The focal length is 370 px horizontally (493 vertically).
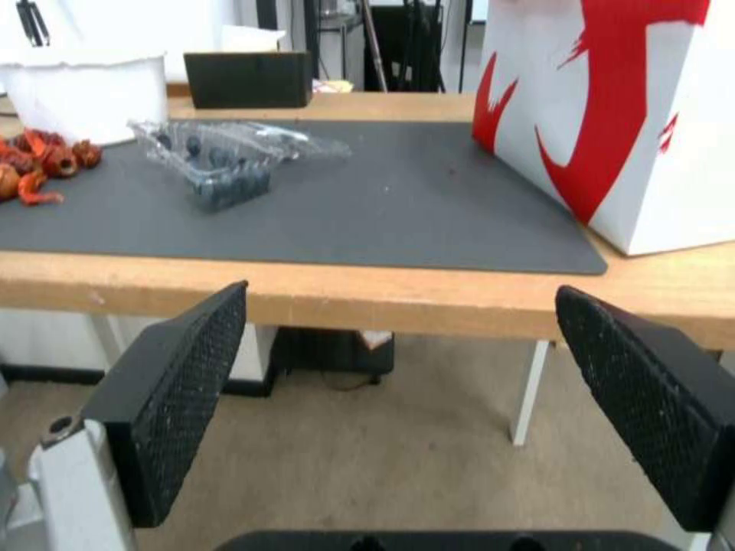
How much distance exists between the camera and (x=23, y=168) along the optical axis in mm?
422

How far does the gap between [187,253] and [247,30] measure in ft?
1.83

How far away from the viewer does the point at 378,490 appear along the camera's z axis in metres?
1.04

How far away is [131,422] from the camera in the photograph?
0.227 ft

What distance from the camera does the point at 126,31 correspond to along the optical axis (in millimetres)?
854

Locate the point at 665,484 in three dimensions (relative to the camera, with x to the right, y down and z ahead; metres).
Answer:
(0.062, 0.032, 0.078)

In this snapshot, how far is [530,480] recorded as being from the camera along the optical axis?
41.65 inches

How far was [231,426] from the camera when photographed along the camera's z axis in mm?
1188

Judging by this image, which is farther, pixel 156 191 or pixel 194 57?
pixel 194 57

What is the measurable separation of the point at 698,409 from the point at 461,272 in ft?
0.73

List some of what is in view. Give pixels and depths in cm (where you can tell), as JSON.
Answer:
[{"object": "bag", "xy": [628, 115], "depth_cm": 28.0}, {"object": "container", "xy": [222, 161]}]

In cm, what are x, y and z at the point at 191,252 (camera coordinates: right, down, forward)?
(-15.6, -1.8, 32.3)

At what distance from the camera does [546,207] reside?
0.38m

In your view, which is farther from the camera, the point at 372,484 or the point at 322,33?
the point at 322,33

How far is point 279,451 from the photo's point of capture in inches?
44.42

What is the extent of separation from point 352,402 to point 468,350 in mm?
478

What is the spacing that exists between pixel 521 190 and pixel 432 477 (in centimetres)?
82.4

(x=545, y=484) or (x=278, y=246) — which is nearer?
(x=278, y=246)
